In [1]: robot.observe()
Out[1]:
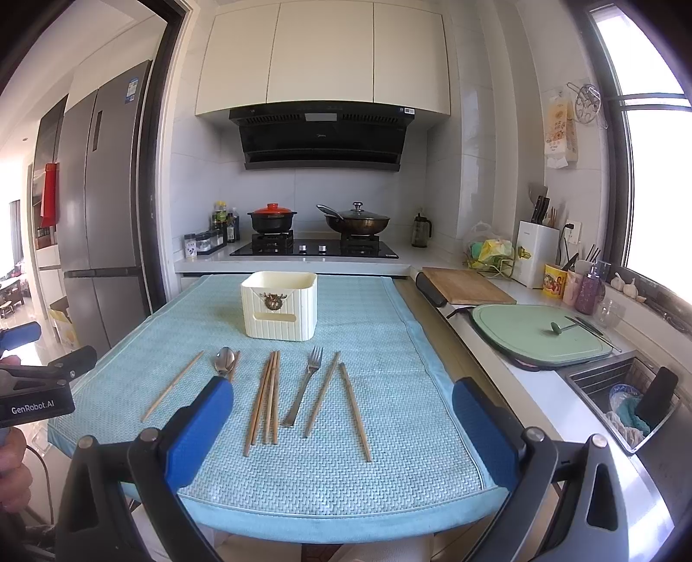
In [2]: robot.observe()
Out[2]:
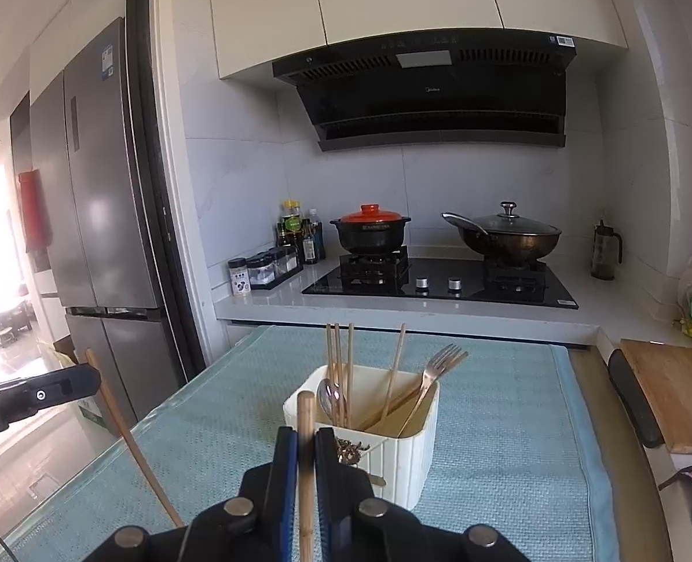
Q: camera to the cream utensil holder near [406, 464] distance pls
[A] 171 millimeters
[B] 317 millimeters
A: [B] 317 millimeters
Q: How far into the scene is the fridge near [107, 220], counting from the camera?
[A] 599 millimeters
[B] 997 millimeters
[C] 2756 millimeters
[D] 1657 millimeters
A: [B] 997 millimeters
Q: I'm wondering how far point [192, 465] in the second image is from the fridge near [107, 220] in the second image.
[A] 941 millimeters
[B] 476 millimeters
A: [A] 941 millimeters
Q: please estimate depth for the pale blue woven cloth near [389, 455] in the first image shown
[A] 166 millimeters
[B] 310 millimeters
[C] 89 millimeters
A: [B] 310 millimeters
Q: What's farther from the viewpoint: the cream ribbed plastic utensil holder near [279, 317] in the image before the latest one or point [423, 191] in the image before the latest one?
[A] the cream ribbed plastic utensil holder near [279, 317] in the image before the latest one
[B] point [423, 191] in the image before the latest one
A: [B] point [423, 191] in the image before the latest one
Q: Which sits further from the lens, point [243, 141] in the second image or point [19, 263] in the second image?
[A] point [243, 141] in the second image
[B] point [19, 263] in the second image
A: [B] point [19, 263] in the second image
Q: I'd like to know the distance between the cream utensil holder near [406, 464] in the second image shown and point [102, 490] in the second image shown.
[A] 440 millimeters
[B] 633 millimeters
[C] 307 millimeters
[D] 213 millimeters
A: [A] 440 millimeters
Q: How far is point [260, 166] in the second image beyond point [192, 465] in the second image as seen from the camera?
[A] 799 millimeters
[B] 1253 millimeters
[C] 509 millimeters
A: [A] 799 millimeters
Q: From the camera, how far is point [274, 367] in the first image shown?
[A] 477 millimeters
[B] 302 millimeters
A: [A] 477 millimeters
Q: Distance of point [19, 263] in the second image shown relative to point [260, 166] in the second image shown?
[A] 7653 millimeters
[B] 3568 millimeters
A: [B] 3568 millimeters
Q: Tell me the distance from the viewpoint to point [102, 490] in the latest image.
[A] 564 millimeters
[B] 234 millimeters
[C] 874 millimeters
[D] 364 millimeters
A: [D] 364 millimeters
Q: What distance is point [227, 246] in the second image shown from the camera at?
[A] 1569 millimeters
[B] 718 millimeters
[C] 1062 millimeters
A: [C] 1062 millimeters
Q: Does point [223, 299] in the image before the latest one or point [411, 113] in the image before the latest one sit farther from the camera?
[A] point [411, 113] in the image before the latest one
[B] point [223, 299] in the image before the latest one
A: [A] point [411, 113] in the image before the latest one
